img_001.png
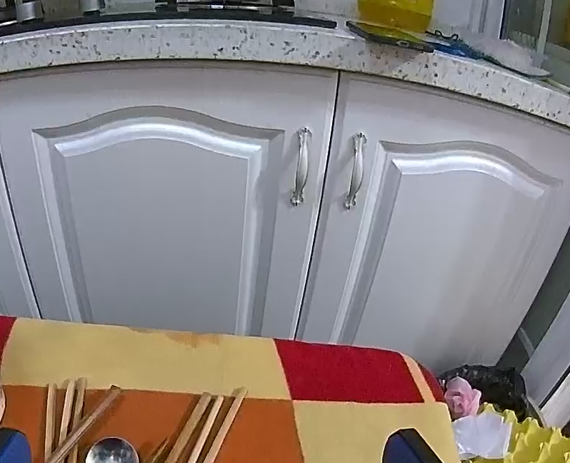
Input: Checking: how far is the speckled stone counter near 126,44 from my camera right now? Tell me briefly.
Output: The camera is 43.9 cm from the speckled stone counter near 126,44.
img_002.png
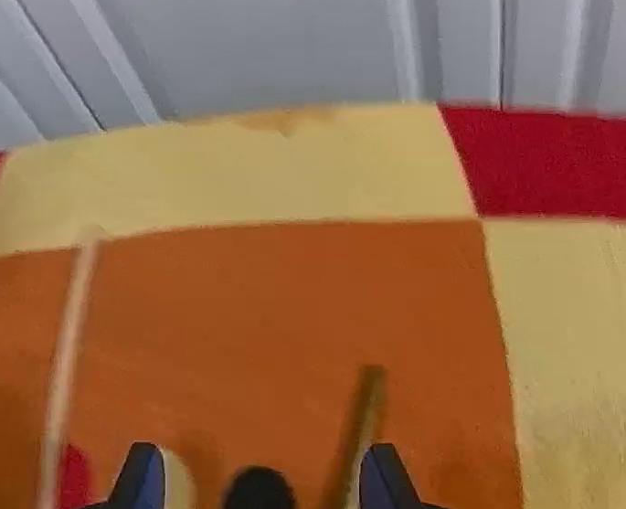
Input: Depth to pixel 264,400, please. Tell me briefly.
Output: Roughly 19.9 cm.
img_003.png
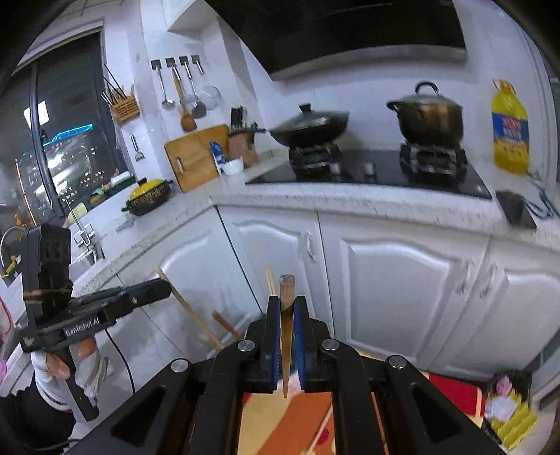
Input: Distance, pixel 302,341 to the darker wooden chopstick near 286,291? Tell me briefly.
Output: Close to 3.7 cm.
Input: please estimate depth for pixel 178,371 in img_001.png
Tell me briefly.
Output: Its depth is about 35.8 cm.
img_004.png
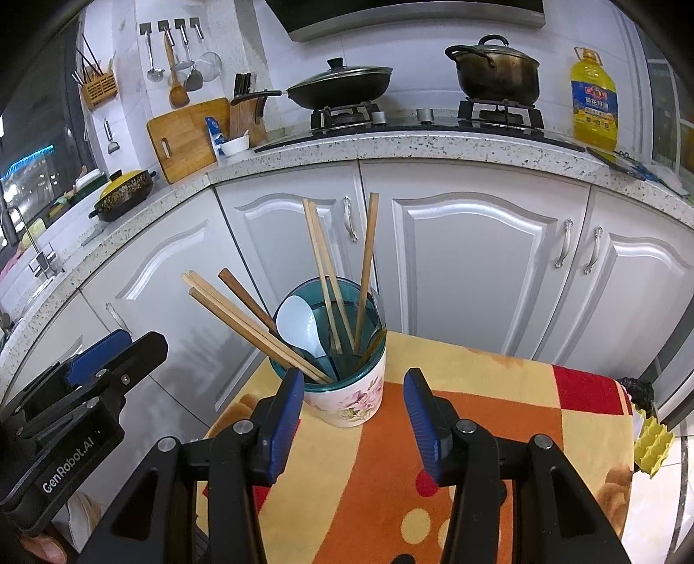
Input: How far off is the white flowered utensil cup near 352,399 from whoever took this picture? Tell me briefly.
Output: It's roughly 24.3 cm from the lens.
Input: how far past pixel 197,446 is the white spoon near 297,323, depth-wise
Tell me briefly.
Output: My estimate is 21.0 cm.
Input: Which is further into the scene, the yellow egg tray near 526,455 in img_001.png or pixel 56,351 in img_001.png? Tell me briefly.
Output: That would be the yellow egg tray near 526,455 in img_001.png.
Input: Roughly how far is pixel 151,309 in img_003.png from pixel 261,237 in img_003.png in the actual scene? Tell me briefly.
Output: Approximately 49.4 cm.
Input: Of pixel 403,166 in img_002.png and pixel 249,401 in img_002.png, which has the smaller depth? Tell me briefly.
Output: The nearer one is pixel 249,401 in img_002.png.
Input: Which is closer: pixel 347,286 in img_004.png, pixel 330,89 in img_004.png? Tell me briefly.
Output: The closer one is pixel 347,286 in img_004.png.
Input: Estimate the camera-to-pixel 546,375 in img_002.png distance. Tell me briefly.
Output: About 18.4 cm.
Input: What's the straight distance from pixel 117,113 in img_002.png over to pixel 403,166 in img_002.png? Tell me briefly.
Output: Close to 45.6 cm.
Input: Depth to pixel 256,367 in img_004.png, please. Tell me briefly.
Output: I'd say 95.1 cm.
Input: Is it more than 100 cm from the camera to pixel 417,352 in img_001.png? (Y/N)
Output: N
